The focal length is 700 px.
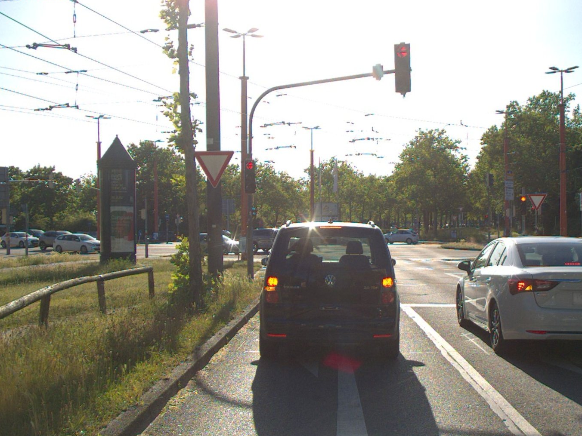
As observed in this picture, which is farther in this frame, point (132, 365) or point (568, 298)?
point (568, 298)

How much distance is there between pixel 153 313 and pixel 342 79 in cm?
884

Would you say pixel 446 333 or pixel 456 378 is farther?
pixel 446 333

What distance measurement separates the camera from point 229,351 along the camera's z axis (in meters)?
8.87

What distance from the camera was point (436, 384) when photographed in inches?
273

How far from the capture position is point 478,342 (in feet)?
31.4

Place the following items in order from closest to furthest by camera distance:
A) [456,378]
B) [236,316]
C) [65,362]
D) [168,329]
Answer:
[65,362]
[456,378]
[168,329]
[236,316]

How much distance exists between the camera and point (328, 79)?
1761 cm

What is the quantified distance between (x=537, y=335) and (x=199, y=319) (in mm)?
4916

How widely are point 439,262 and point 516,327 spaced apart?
2718cm

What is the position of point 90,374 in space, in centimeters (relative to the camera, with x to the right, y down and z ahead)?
(-185, 138, 653)

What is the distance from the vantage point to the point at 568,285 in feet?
26.1

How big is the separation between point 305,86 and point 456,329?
28.7 ft

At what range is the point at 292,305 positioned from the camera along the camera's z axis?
7.98 meters

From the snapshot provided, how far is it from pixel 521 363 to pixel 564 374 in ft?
2.60

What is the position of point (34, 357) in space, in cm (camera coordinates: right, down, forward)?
(-228, 119, 634)

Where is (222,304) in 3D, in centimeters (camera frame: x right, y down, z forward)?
(-124, 151, 1277)

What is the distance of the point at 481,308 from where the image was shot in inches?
395

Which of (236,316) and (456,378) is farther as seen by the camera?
(236,316)

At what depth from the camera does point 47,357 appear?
6518 mm

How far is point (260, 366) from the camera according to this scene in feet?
26.6

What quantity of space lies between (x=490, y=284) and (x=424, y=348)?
1265 millimetres

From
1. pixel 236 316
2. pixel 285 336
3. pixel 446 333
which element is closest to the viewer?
pixel 285 336
